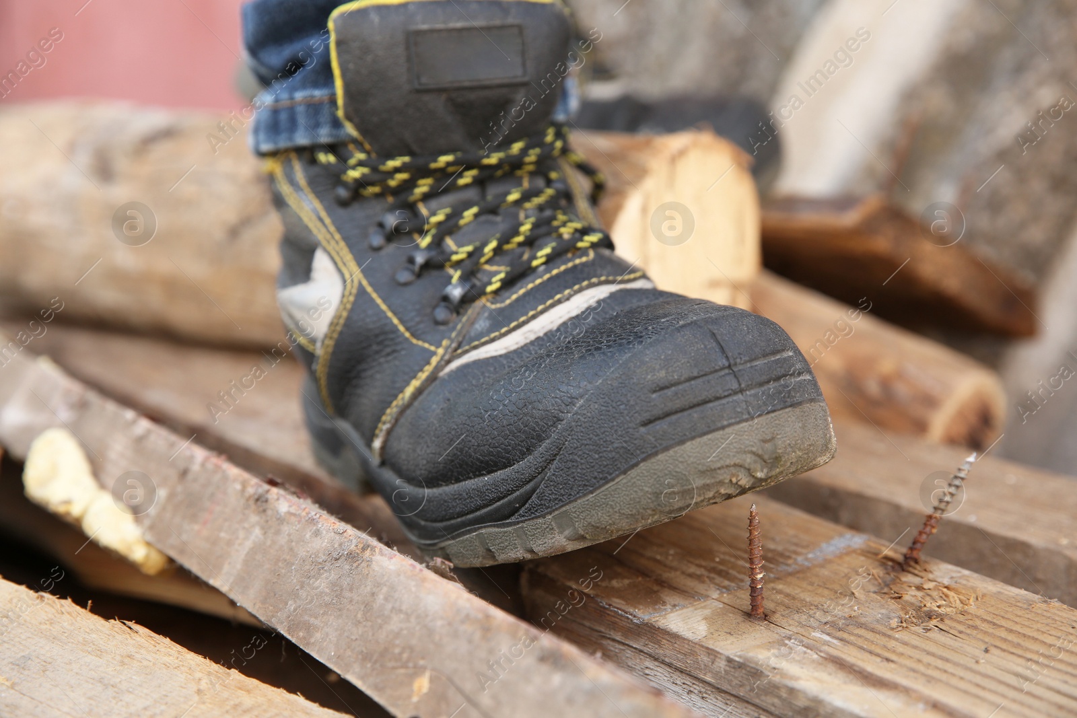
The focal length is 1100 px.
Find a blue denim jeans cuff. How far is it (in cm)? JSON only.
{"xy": [295, 120], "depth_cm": 41.1}
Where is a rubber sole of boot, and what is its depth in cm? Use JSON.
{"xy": [635, 486], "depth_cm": 31.7}
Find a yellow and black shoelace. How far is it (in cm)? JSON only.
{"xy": [439, 224], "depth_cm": 39.1}
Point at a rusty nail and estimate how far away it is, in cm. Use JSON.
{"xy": [755, 562], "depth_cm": 31.8}
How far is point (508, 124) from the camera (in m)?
0.398
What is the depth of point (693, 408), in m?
0.317
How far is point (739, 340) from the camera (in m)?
0.326
